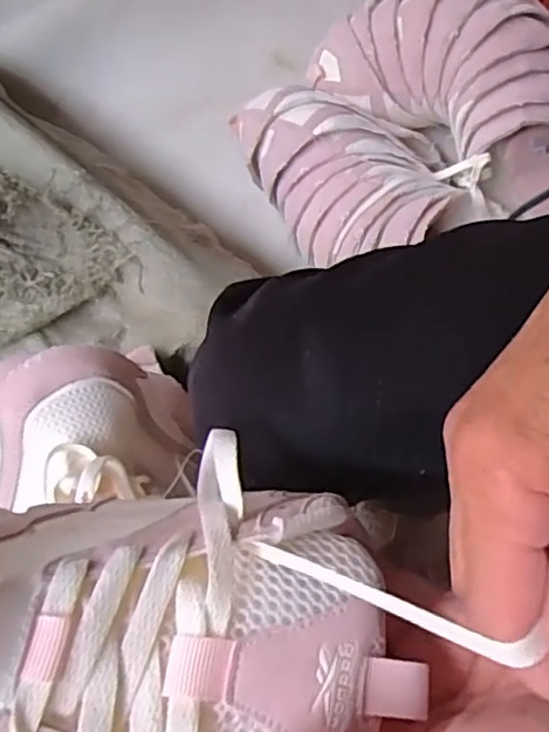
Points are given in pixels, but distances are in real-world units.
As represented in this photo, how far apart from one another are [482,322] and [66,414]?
0.762 ft

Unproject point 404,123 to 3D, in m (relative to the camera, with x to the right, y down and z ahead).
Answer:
(0.147, -0.275, 0.716)

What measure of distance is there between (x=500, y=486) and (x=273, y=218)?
2.200 ft

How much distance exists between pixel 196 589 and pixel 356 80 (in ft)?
2.032

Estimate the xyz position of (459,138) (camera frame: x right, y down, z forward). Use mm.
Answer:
(191, -235, 647)

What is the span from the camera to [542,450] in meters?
0.162

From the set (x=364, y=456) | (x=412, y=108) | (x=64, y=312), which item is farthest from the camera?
(x=412, y=108)

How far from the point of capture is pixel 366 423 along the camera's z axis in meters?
0.280

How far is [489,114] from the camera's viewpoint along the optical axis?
24.07 inches

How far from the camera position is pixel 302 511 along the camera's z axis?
0.799 feet

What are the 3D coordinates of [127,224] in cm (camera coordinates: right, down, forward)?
(-13.0, -13.2, 62.6)

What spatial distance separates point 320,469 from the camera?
28.8 centimetres

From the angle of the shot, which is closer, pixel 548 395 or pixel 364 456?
pixel 548 395

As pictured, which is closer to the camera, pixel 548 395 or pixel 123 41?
pixel 548 395

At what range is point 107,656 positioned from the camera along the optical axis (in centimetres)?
21.2

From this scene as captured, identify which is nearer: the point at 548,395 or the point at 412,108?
the point at 548,395

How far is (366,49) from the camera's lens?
67.8 cm

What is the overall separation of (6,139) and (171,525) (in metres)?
0.556

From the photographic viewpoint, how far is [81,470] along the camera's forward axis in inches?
15.34

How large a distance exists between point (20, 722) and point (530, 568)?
0.137 metres

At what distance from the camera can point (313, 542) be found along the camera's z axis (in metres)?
0.242

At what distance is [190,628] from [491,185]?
1.914 ft

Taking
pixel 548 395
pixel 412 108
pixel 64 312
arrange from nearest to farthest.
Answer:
1. pixel 548 395
2. pixel 64 312
3. pixel 412 108
